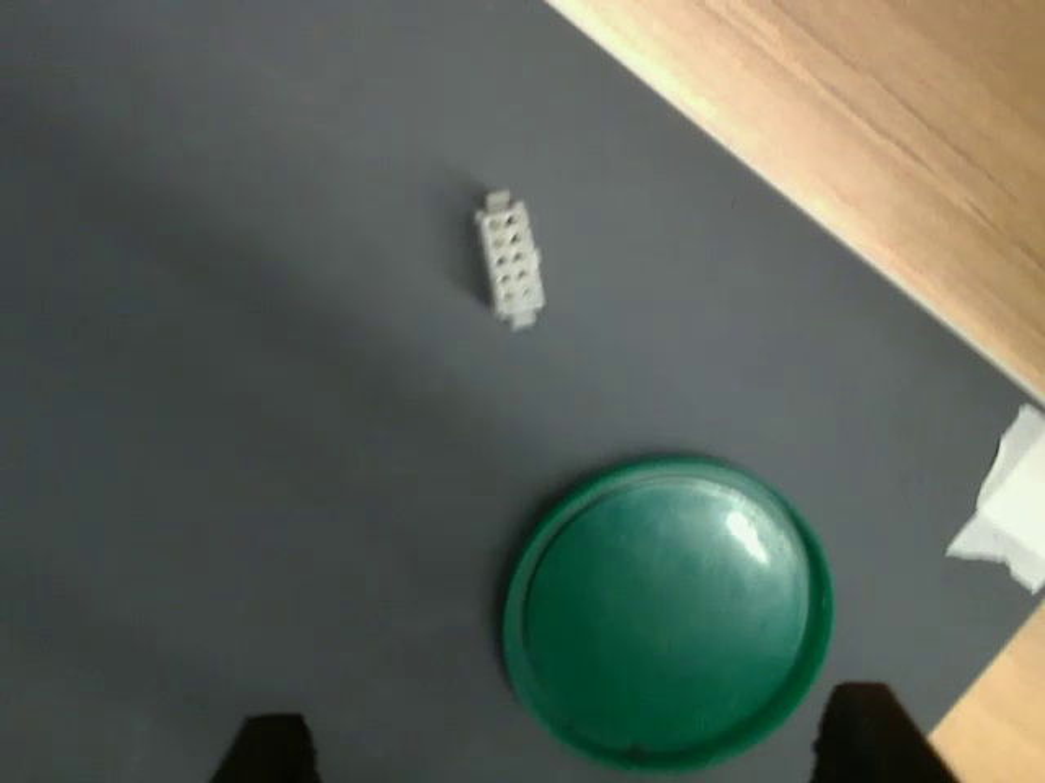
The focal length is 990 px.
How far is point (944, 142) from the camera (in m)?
0.251
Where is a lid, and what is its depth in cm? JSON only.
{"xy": [668, 609], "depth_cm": 26.6}
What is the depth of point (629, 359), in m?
0.254
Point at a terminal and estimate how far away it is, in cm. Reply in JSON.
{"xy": [508, 261], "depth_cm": 22.6}
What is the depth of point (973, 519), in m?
0.272
